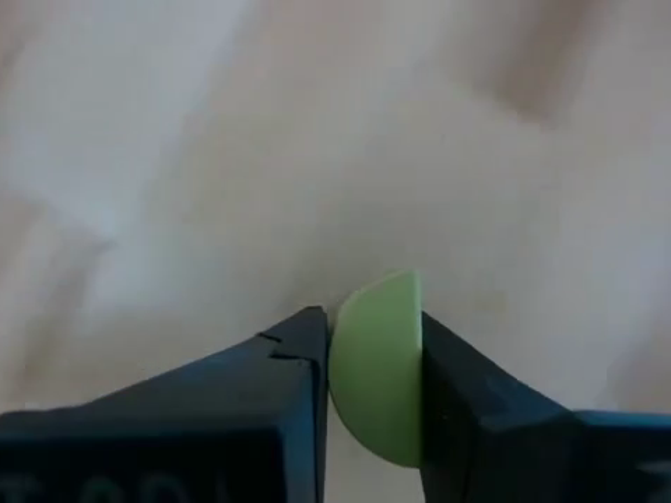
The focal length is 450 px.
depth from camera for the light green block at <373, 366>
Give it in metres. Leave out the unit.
0.083
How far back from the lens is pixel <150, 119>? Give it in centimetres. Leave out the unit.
10.7
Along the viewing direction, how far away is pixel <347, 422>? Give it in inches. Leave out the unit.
3.1
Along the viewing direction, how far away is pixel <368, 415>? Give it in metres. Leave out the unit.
0.080
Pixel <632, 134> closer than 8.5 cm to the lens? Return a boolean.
False
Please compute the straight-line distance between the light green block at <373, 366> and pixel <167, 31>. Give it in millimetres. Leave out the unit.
93
